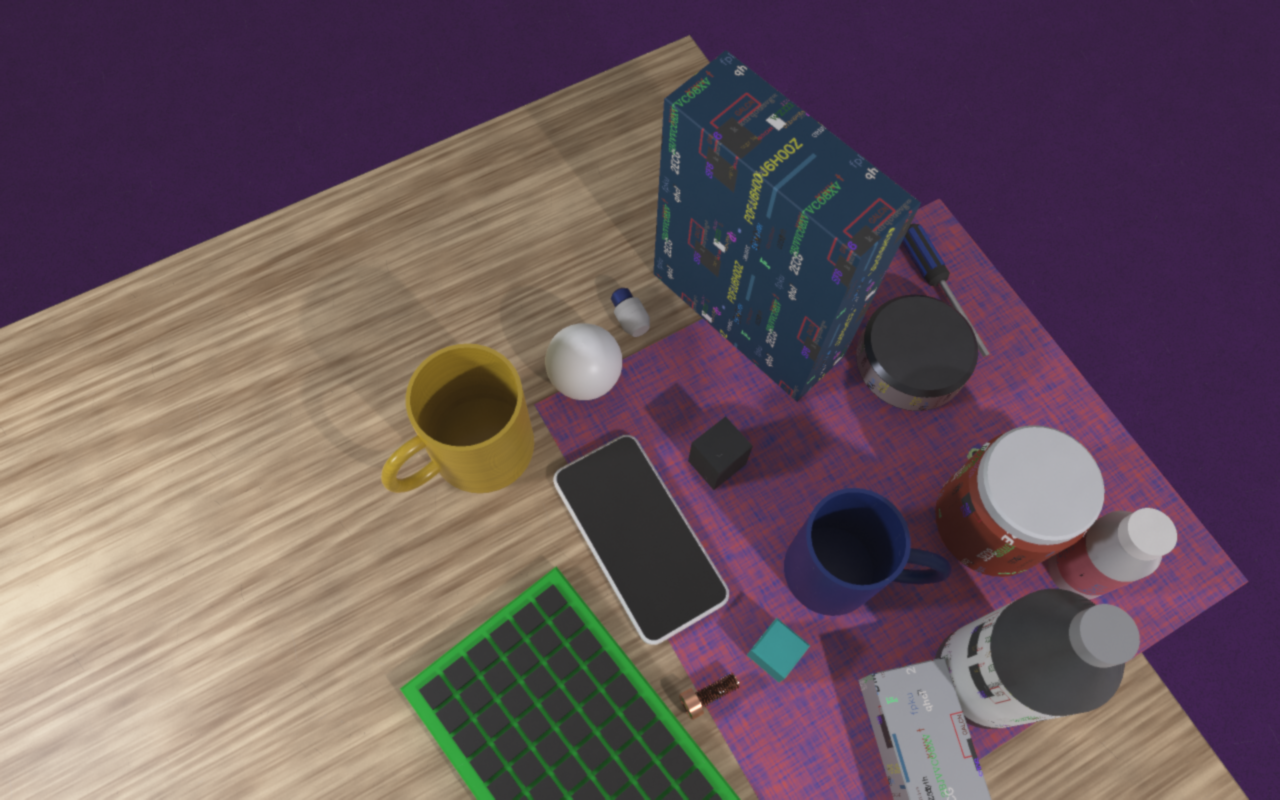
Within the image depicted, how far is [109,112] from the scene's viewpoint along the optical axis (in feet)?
5.954

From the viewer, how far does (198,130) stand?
5.914 feet

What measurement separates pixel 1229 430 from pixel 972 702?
127.7cm

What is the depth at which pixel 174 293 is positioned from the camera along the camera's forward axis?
0.758 metres

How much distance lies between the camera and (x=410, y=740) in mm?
635

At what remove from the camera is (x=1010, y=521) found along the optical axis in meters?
0.598

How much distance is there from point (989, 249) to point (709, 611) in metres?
1.289

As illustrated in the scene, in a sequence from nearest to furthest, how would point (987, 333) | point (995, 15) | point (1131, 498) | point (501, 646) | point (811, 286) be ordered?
point (811, 286) → point (501, 646) → point (1131, 498) → point (987, 333) → point (995, 15)

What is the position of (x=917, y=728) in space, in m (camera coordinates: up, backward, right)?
(-0.207, -0.607, 0.175)

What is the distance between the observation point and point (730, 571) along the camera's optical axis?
2.235ft

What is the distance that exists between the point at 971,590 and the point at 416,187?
536mm

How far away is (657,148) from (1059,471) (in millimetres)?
417

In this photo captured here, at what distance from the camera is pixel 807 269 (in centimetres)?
58.7

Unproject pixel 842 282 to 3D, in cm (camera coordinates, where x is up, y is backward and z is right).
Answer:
(6.9, -56.8, 11.9)

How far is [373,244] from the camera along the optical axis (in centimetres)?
77.9

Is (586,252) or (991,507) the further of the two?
(586,252)

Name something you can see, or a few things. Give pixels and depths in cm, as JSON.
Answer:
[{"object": "plug", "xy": [630, 312], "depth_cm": 73.5}, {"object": "mug", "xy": [465, 414], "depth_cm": 72.0}]
